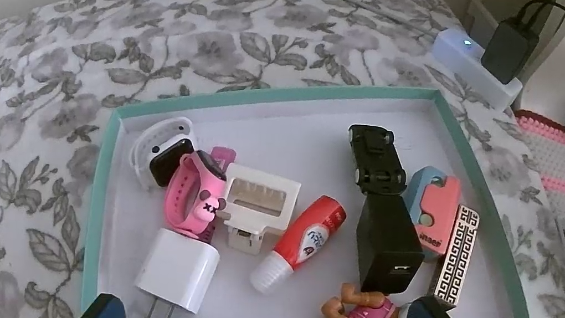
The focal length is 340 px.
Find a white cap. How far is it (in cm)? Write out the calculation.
Position in the image: (273, 267)
Opposite edges: (255, 288), (284, 259)
Apparent span = sqrt((284 - 255)**2 + (288 - 259)**2) = 41 px
True span ~ 2.6 cm
Distance from the camera = focal length * true span / apparent span = 340 * 2.6 / 41 = 21.6 cm
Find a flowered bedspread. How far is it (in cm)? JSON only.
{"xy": [27, 87], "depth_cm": 32.5}
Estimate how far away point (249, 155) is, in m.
0.27
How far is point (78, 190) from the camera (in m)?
0.26
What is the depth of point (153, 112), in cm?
27.0
